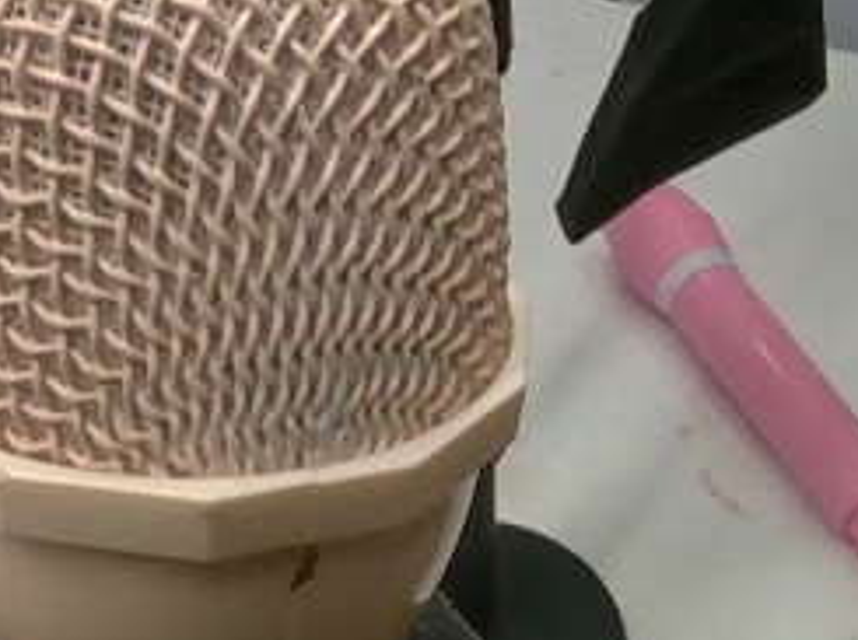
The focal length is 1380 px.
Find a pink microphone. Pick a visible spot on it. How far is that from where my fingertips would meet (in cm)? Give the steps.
Where the fingertips would meet: pixel (213, 602), depth ~ 14.9 cm
Pink microphone: pixel (670, 253), depth ~ 59.8 cm
Forward = object depth - fingertip depth = 59.8 - 14.9 = 44.9 cm
Right of the fingertips ~ 18.0 cm
Down from the fingertips ~ -9.5 cm
Straight-line distance = sqrt(forward**2 + right**2 + down**2) = sqrt(44.9**2 + 18.0**2 + (-9.5)**2) = 49.3 cm
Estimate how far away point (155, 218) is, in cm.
8.2
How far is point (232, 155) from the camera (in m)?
0.08
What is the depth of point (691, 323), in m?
0.58
